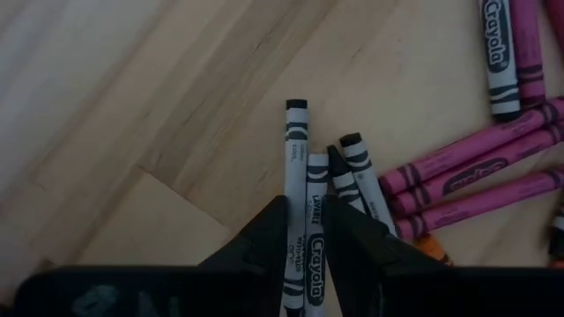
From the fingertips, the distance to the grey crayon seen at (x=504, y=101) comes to 3.5 inches.
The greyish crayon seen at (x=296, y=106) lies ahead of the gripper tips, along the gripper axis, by 0.4 inches.
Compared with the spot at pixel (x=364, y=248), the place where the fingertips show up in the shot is higher.
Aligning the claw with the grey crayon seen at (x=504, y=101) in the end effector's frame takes 3.0 inches right and 1.6 inches up.
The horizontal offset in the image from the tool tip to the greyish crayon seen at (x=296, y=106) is 0.2 inches left.
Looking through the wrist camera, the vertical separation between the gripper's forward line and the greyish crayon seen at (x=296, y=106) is 1.5 inches up.
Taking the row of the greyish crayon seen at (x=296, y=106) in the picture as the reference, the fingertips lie below it.
